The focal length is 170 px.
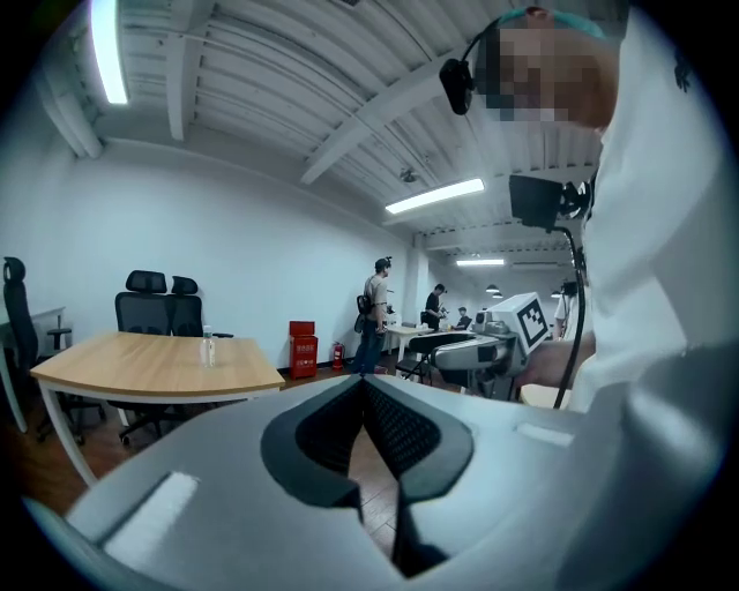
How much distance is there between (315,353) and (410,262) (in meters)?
2.665

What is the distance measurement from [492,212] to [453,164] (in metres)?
1.402

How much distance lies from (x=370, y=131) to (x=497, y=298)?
4.668m

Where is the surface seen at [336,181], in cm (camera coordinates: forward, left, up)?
(210.6, 43.5, 151.5)

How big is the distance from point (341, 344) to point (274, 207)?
184.4 centimetres

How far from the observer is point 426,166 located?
1666mm

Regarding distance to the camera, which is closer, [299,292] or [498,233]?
[299,292]

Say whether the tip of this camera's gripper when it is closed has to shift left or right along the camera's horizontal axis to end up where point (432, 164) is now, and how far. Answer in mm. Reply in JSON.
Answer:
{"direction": "right", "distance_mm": 706}

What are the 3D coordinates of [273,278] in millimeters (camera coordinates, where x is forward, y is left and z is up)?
(1725, 1021, 159)

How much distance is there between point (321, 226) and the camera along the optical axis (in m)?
2.081

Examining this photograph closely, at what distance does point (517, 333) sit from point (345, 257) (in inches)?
91.85

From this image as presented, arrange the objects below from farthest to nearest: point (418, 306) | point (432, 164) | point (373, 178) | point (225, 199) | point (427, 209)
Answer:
point (418, 306) → point (427, 209) → point (373, 178) → point (432, 164) → point (225, 199)

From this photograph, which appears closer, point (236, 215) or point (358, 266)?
point (236, 215)

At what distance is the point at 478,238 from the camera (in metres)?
2.992

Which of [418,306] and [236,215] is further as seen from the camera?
[418,306]

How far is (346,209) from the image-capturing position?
2281 mm

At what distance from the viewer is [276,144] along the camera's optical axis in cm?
139.3

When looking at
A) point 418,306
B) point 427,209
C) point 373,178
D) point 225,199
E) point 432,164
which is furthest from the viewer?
point 418,306

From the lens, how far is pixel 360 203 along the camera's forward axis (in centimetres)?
245.7

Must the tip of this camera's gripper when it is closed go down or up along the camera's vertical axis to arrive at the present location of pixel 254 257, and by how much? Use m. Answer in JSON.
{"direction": "up", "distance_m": 0.415}

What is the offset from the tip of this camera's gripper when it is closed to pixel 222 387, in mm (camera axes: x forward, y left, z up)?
(334, 503, -264)

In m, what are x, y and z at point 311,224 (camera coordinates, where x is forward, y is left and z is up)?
(1.983, 0.699, 0.841)

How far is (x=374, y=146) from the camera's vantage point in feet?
4.805

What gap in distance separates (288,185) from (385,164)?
1.126 m

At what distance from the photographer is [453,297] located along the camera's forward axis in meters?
4.577

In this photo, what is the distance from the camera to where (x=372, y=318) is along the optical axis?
1894 millimetres

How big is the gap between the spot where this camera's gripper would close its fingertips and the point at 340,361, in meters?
2.248
